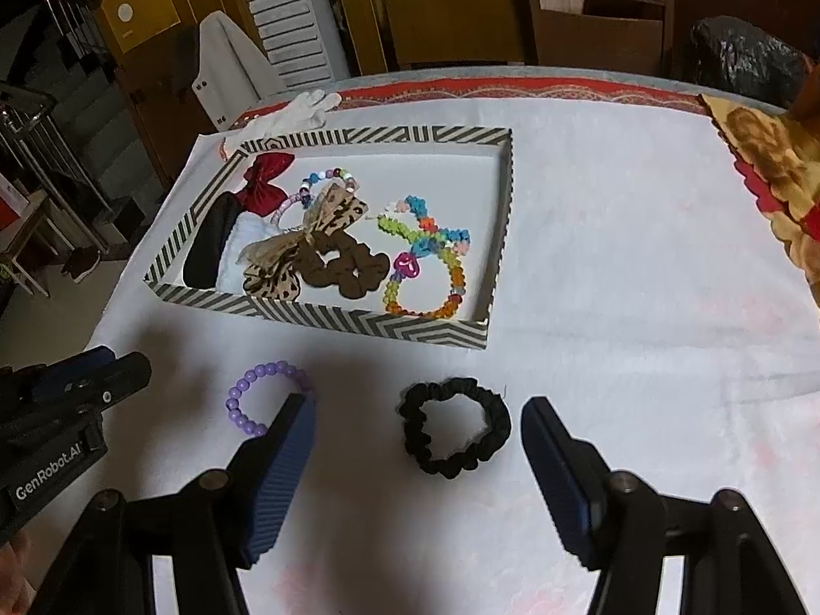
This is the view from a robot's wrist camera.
In this wrist-camera shot, is the patterned fabric bow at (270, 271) to the right or the left of the black scrunchie at (497, 418)?
Answer: Left
The black scrunchie at (497, 418): which way does the dark brown scrunchie at (359, 271) have to move to get there, right or left?
Answer: Right
Does the dark brown scrunchie at (359, 271) come in narrower than 3 inches? Reply YES or NO.
Answer: YES
On the screen, which way vertically is the patterned fabric bow from the black scrunchie at (497, 418)? Up or down?
Answer: Up
Vertically in the frame, which direction is the black scrunchie at (497, 418) from the dark brown scrunchie at (359, 271): down or up?
Answer: Down
